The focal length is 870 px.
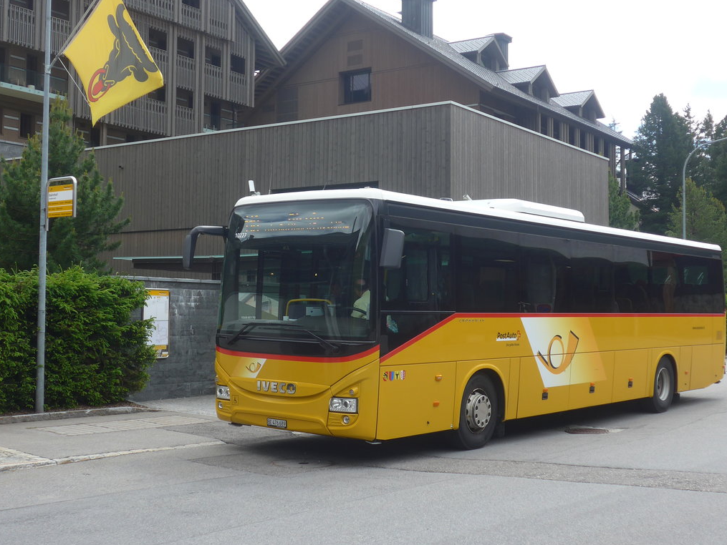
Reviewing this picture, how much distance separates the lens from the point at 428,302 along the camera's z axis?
10086mm

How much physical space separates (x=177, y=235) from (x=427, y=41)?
76.5 feet

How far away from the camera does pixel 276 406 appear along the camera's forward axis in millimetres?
9796

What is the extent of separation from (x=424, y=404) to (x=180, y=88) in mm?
40286

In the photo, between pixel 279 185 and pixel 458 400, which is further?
pixel 279 185

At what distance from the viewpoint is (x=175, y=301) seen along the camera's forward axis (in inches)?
624

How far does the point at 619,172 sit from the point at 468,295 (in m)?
63.1

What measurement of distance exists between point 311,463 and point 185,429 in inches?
121

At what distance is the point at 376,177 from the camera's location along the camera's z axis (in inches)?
791

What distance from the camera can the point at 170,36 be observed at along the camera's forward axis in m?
45.9

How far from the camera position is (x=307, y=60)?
145 feet

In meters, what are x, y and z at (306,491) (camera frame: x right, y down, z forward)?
(-0.54, 2.07, 8.21)

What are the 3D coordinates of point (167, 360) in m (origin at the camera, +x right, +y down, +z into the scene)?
(-3.52, 1.59, 15.69)

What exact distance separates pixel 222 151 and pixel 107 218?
417 centimetres

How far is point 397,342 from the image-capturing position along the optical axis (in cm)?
960

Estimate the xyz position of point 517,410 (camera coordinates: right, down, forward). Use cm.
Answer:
(205, 185, 1150)

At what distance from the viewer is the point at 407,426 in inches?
383

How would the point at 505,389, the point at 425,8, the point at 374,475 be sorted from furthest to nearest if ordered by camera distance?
the point at 425,8, the point at 505,389, the point at 374,475

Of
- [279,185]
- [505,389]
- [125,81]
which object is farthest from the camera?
[279,185]

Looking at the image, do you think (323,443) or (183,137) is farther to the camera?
(183,137)

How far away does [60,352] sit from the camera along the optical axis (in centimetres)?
1337

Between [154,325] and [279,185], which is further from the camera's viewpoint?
[279,185]

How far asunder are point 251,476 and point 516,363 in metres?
4.10
